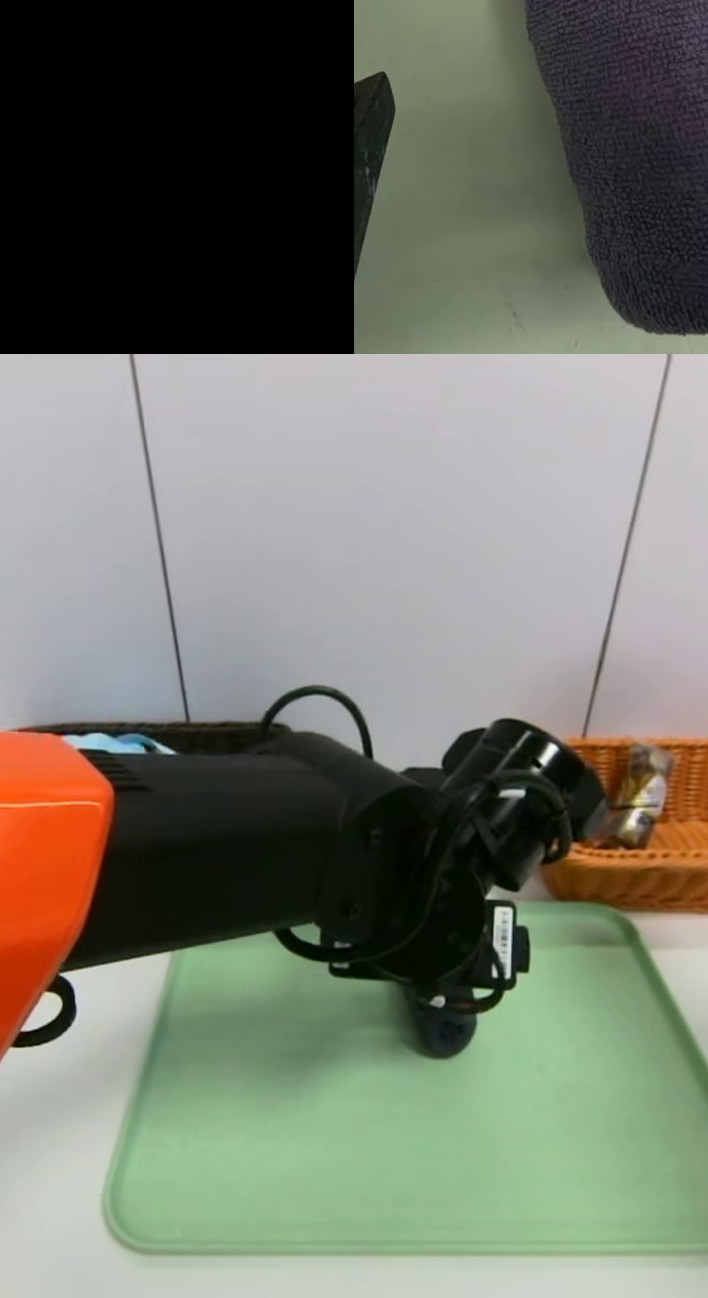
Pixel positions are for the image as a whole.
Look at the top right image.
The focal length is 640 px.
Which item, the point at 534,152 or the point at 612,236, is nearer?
the point at 612,236

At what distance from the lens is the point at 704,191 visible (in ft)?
0.41

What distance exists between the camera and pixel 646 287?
5.32 inches

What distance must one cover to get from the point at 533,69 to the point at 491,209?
40 mm

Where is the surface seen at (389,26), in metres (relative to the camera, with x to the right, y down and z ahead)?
(-0.038, -0.041, 0.172)

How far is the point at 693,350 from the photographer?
0.18m

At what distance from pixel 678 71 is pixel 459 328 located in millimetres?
97

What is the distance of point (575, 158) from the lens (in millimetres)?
142

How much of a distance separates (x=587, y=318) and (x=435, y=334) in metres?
0.04

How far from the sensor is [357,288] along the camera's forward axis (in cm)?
18.0

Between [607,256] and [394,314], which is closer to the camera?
[607,256]

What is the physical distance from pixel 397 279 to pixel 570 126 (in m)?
0.07

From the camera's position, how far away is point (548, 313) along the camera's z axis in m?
0.18

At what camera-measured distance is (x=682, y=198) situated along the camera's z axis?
0.415 ft

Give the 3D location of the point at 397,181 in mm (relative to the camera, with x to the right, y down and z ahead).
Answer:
(-35, 1, 177)

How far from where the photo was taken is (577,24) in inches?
5.17
